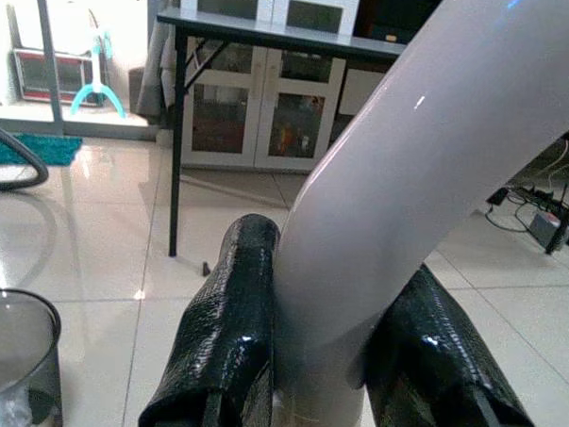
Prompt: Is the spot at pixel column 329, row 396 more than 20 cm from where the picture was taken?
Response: no

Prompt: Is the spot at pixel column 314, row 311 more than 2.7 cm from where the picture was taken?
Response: yes

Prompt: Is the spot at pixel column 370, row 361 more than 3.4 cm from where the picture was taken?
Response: yes

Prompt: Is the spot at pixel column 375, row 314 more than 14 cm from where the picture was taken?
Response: no

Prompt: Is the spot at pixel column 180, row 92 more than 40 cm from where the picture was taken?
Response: yes

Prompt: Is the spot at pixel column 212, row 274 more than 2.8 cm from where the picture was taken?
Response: yes

